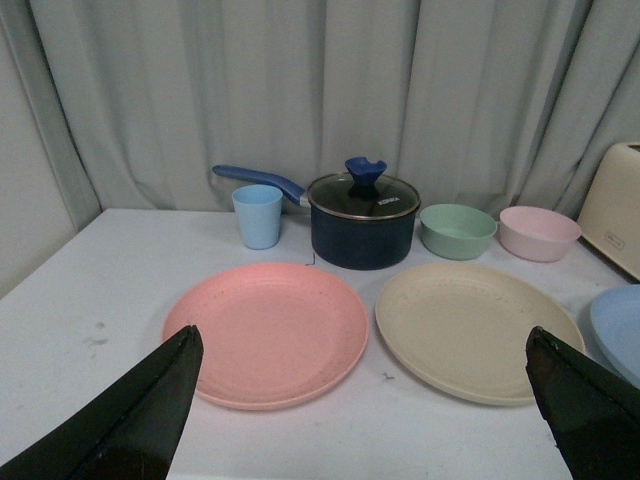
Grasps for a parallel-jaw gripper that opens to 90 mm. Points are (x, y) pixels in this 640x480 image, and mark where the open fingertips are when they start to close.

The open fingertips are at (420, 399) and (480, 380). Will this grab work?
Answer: No

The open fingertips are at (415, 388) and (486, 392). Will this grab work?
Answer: No

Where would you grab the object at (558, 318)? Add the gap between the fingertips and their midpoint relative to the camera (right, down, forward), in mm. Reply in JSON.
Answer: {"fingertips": [[417, 402], [437, 358]], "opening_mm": 65, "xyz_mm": [111, 135, 404]}

